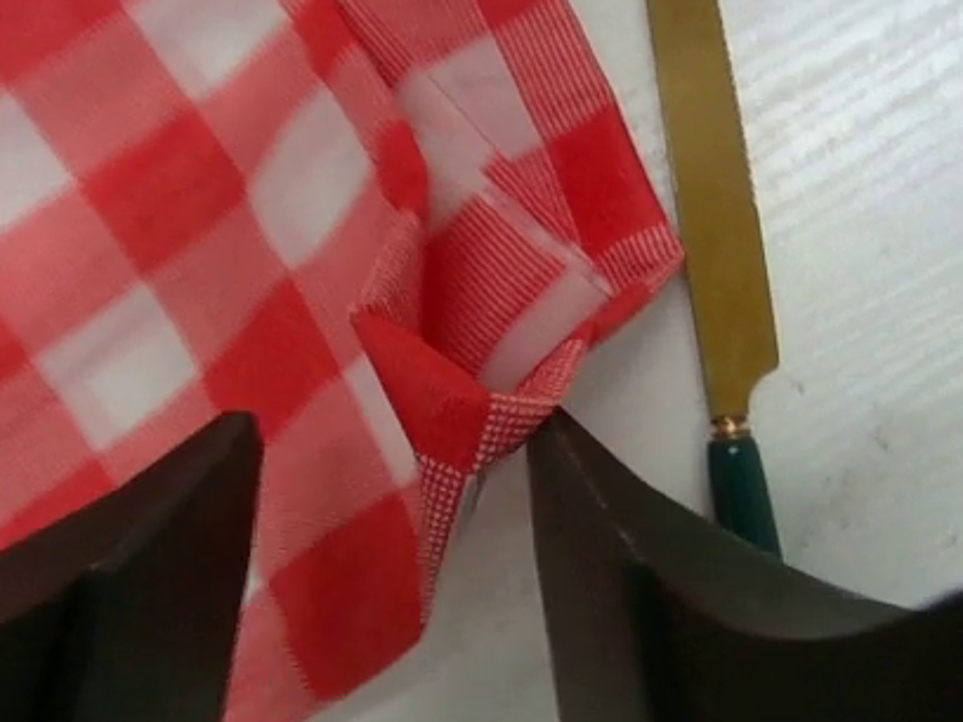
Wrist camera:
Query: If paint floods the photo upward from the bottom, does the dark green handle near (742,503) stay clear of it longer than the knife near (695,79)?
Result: no
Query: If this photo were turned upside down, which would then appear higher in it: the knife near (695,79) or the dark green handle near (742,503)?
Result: the dark green handle
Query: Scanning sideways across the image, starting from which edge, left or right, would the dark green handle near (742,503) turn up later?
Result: left
